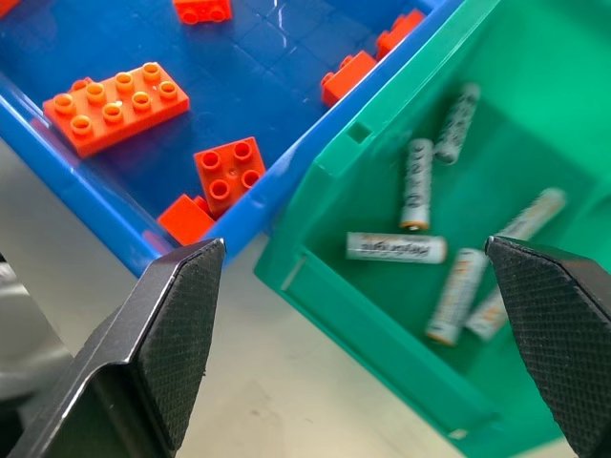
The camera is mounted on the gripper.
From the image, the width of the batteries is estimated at 1.4 cm.
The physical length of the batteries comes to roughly 5.2 cm.
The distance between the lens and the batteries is 19.4 cm.
